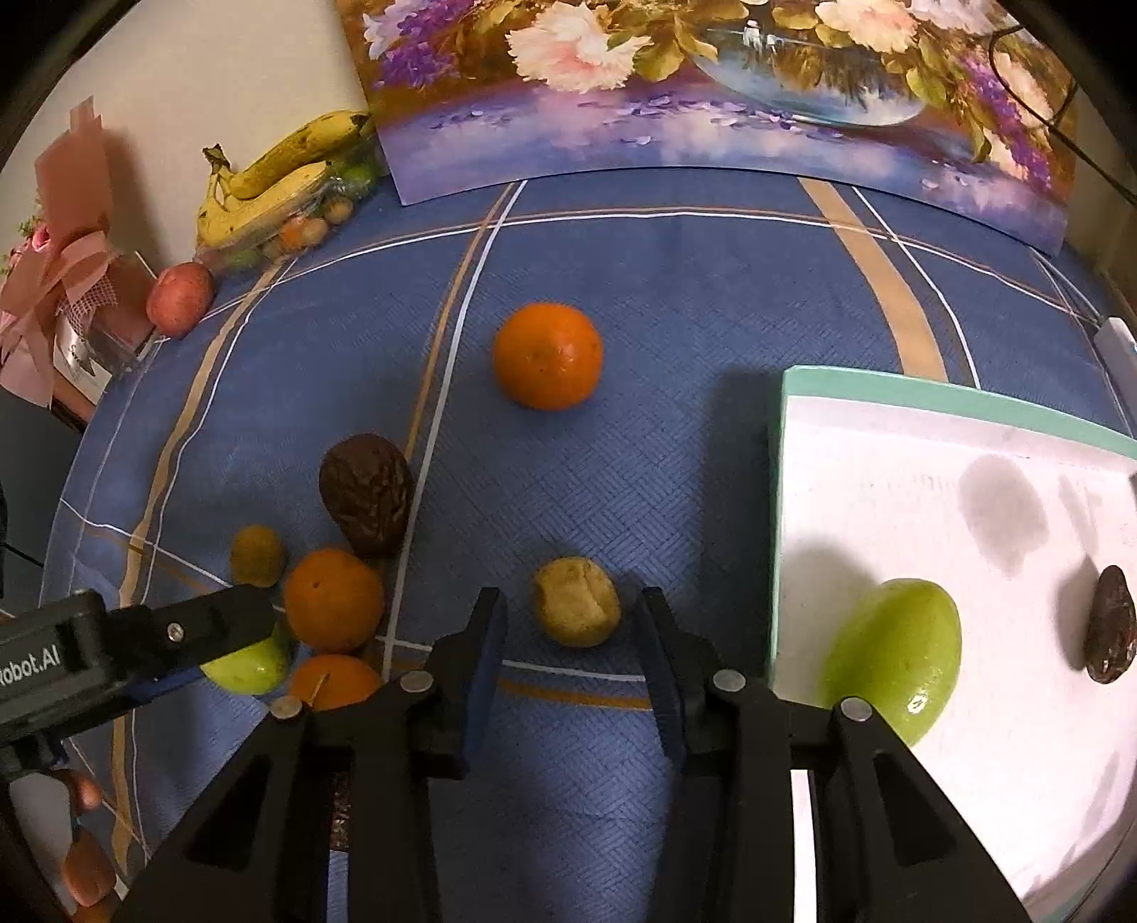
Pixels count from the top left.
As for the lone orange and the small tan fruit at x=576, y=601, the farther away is the lone orange.
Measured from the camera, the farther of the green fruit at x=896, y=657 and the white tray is the white tray.
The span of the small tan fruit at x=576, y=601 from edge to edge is 0.022 meters.
